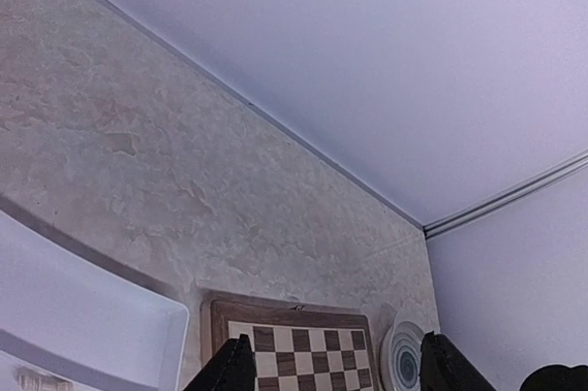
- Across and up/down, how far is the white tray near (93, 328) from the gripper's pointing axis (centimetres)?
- Go 21.5 centimetres left and 15.1 centimetres down.
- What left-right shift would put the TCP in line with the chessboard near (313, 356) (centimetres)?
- Something like 2.4 centimetres left.
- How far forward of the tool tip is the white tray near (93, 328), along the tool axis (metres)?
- 0.110 metres more.
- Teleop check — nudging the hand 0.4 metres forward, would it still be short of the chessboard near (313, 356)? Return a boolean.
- False
